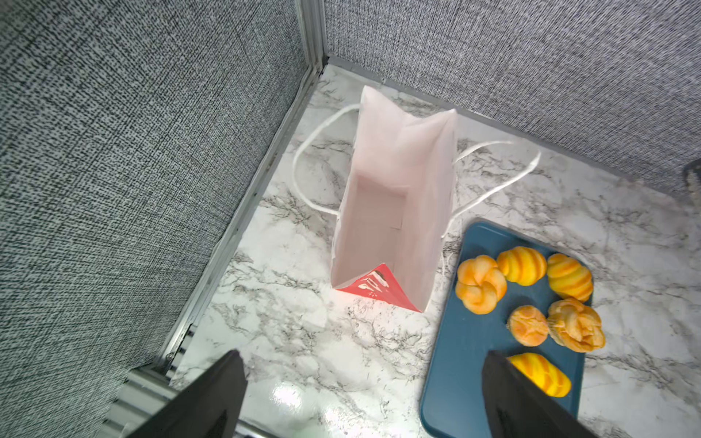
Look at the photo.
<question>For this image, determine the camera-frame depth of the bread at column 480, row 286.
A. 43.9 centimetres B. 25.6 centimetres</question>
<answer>A</answer>
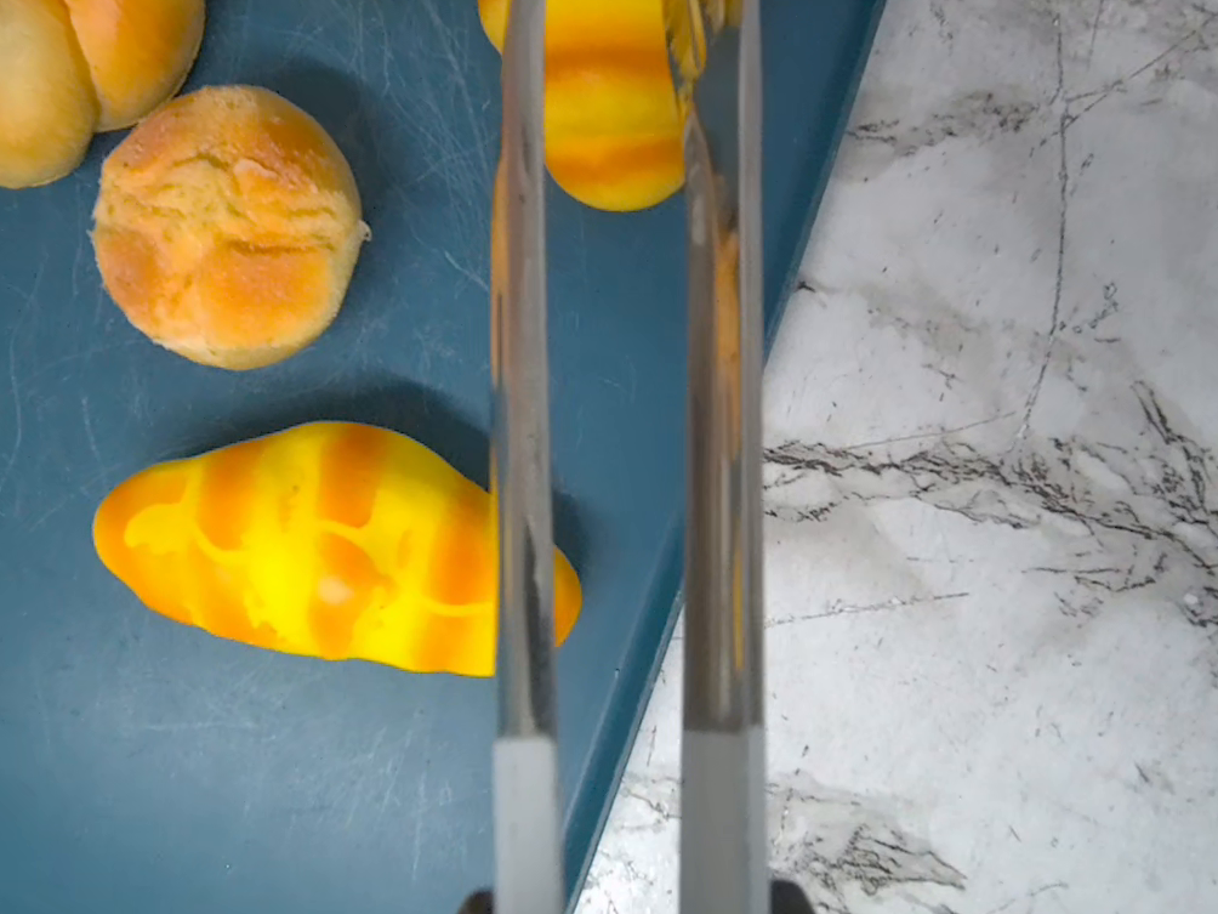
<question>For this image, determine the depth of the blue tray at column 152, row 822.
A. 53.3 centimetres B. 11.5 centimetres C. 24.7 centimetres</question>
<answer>C</answer>
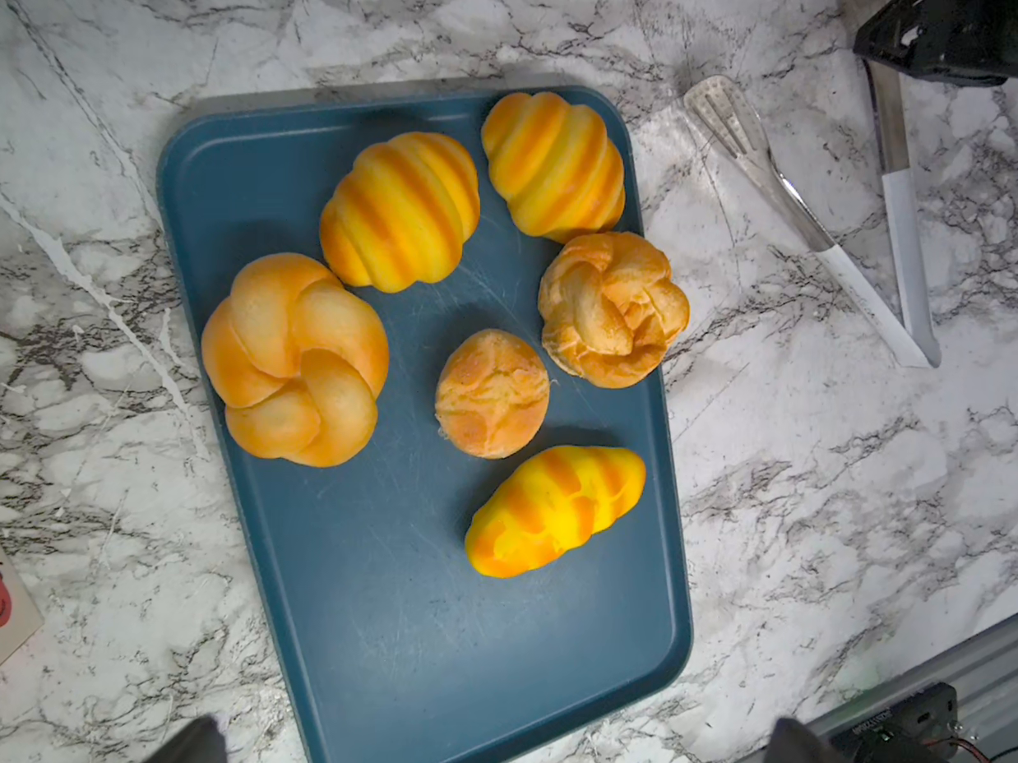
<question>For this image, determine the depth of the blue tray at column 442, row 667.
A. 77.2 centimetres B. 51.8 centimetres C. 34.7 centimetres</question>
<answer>C</answer>
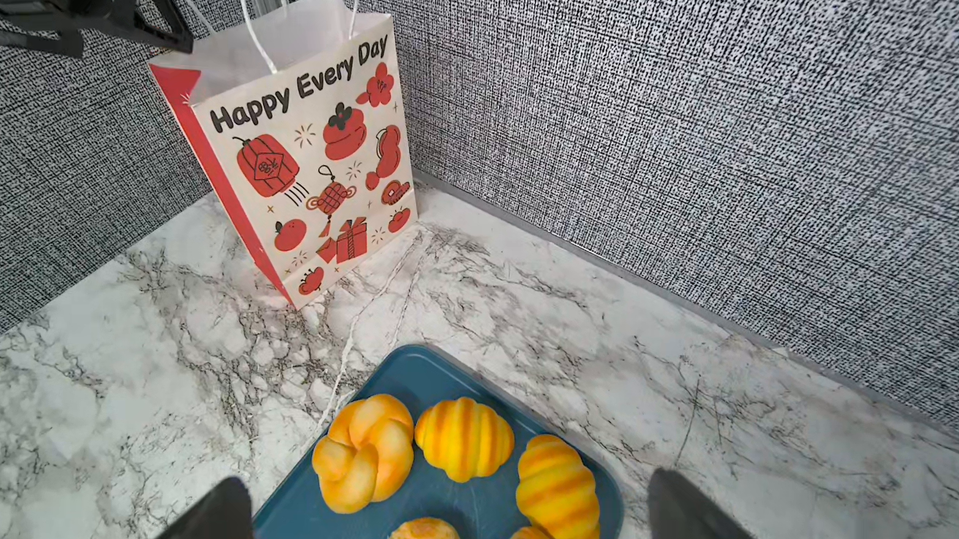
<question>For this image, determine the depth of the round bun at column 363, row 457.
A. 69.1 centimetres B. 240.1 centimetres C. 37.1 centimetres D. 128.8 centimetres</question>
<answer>C</answer>
